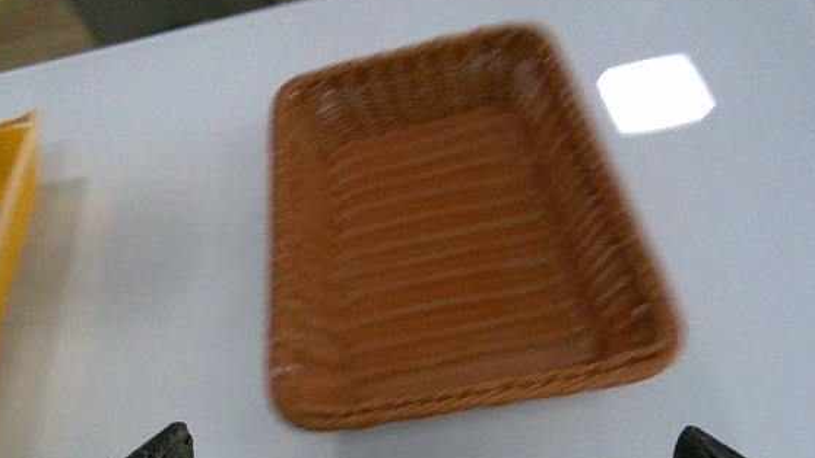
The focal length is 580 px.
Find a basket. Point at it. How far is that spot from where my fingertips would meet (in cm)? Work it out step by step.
Where the fingertips would meet: pixel (431, 441), depth ≈ 10.0 cm
Basket: pixel (446, 234), depth ≈ 46.2 cm
Forward = object depth − fingertip depth = 46.2 − 10.0 = 36.2 cm
Right of the fingertips ≈ 4.0 cm
Down from the fingertips ≈ -8.4 cm
Straight-line distance = √(forward² + right² + down²) = √(36.2² + 4.0² + (-8.4)²) = 37.4 cm
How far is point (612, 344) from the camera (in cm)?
37.8
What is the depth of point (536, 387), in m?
0.34
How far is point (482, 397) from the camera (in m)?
0.34
